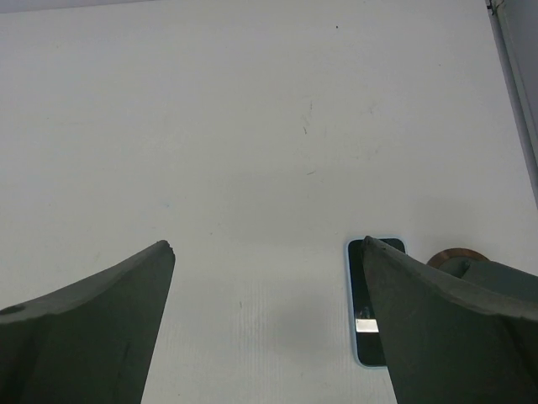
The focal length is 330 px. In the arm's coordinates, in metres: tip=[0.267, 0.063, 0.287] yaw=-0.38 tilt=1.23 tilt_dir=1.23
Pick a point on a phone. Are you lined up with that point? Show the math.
Phone: at (368, 353)
Going straight down, the gripper lands at: (292, 294)
Offset right in the picture ≈ 0.086 m
Offset up in the picture ≈ -0.066 m
Picture right, in the arm's axes = (cos(yaw), sin(yaw)) = (cos(-0.38), sin(-0.38)) = (0.929, -0.371)
Picture up, in the arm's axes = (-sin(yaw), cos(yaw)) = (0.371, 0.929)
Move = offset right × picture right + offset up × picture up = 0.086 × (0.929, -0.371) + (-0.066) × (0.371, 0.929) = (0.055, -0.093) m
Target = tip + move = (0.267, 0.063) + (0.055, -0.093) = (0.322, -0.030) m
Length of the move = √(0.055² + (-0.093)²) = 0.108 m
Lined up (within 0.02 m)? 0.108 ≥ 0.02, so no
